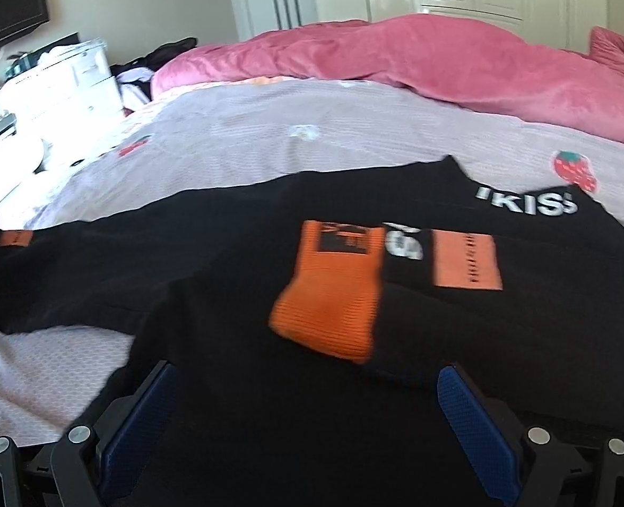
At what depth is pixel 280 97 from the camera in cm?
46.6

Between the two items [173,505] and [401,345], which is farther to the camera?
[401,345]

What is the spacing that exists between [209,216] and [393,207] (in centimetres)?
13.9

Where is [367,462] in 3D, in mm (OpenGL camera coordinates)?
(22, -80, -105)

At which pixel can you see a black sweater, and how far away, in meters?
(551, 320), 0.139 meters

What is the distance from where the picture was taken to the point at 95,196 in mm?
330

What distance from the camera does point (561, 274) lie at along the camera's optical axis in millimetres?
164

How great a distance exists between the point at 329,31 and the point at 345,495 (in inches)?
34.91

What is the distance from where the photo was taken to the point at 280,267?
0.627 feet

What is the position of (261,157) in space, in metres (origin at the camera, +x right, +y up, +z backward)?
(-0.052, 0.099, -0.326)

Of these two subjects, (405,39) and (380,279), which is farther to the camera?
(405,39)

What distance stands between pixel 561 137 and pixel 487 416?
417mm

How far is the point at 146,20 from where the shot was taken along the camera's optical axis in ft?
5.519

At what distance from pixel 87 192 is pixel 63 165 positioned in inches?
11.43

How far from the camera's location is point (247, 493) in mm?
98

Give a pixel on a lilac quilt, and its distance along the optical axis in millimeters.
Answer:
[365,135], 342 millimeters

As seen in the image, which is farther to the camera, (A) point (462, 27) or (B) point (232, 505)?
(A) point (462, 27)

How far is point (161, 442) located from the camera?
4.41 inches

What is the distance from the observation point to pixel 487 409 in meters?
0.073
